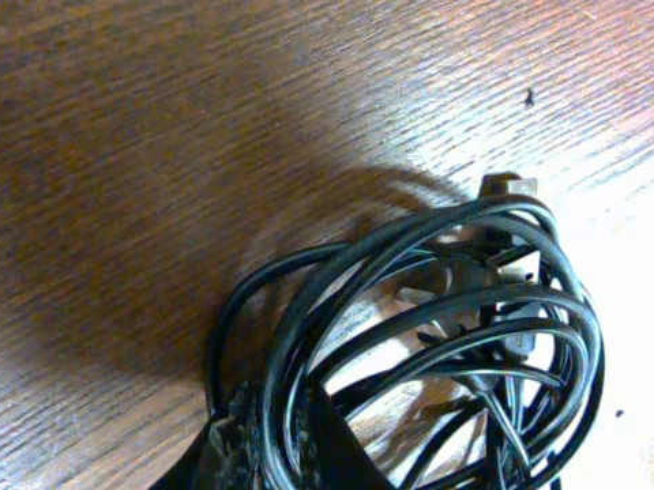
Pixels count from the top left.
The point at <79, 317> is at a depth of 7.5 cm.
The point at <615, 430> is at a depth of 20.6 cm.
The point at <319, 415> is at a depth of 7.9 cm.
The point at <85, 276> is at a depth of 7.3 cm.
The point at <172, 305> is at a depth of 8.3 cm.
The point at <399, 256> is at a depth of 9.7 cm.
